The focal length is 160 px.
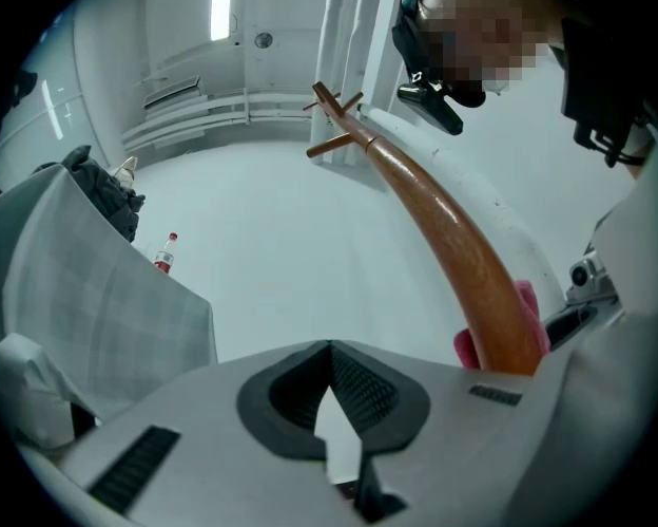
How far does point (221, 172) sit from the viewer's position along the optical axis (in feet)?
2.698

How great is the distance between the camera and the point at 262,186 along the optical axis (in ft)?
2.594

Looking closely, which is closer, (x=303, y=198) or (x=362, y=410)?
(x=362, y=410)

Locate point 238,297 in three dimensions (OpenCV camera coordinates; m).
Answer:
(-0.290, 0.108, 0.460)

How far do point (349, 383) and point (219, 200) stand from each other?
914mm

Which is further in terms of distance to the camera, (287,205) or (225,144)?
(225,144)

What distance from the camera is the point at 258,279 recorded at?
19.98 inches

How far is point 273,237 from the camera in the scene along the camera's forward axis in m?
0.614

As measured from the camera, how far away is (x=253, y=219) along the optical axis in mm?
647

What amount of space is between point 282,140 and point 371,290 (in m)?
1.555

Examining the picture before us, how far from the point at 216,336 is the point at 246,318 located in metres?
0.107

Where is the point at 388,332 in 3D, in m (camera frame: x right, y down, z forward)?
(0.203, 0.233, 0.493)

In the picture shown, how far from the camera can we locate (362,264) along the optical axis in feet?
2.047

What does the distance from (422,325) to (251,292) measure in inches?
24.62

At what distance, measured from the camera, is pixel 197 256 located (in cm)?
49.3

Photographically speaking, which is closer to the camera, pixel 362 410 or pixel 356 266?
pixel 362 410

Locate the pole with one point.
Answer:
[442,222]

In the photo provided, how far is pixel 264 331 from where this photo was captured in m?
0.428

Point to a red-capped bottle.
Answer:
(165, 251)
